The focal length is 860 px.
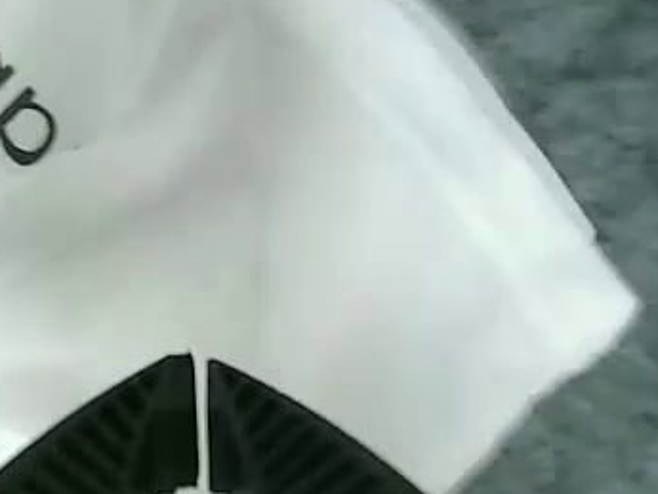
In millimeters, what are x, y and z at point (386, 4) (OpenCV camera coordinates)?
(12, -50, 177)

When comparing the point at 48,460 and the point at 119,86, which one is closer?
the point at 48,460

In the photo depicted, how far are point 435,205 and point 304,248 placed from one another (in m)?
0.028

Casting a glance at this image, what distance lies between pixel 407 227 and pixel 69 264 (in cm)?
7.2

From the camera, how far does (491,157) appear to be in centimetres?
17.4

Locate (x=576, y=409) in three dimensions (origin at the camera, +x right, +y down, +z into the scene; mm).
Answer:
(54, 36, 197)

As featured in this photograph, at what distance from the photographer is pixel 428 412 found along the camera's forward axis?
0.584 ft

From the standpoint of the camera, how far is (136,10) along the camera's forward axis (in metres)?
0.177

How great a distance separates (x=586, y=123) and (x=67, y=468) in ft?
0.444

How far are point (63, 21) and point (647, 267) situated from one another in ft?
0.445

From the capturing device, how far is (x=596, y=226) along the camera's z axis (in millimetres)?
193

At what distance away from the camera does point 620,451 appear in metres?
0.197

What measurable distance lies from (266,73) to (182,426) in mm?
88

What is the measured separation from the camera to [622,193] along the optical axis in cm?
19.2

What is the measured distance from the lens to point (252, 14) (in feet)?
0.588

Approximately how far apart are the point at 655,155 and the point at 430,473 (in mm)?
83

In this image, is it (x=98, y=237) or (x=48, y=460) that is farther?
(x=98, y=237)

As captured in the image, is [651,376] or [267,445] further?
[651,376]

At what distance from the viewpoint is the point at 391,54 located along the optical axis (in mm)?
179

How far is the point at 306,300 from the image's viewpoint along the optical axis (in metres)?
0.177

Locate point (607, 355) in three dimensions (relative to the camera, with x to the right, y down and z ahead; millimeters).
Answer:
(60, 24, 195)
